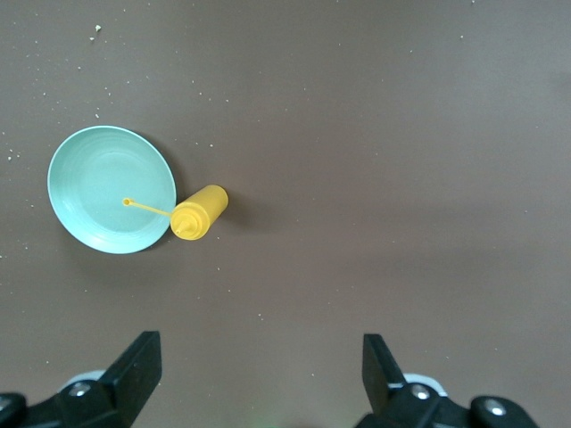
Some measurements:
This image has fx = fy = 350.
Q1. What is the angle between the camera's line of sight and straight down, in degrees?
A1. around 13 degrees

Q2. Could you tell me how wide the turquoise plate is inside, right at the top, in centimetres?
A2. around 18.6 centimeters

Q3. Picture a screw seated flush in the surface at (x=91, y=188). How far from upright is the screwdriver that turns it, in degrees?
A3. around 2 degrees

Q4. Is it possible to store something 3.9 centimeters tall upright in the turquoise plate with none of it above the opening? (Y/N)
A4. N

